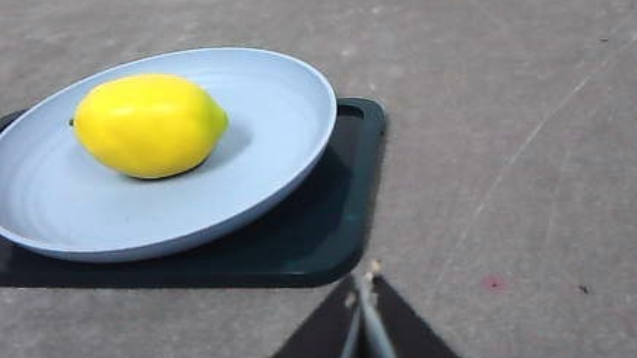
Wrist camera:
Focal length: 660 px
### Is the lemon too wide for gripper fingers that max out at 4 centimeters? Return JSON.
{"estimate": true}

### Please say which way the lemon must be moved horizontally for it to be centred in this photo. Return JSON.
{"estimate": "right"}

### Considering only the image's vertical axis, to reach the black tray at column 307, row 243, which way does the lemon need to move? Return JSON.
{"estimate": "down"}

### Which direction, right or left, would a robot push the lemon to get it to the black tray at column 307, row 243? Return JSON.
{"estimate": "right"}

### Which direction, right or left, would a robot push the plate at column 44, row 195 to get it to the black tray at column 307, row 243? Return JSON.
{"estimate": "right"}

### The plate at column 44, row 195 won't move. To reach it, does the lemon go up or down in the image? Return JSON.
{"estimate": "down"}

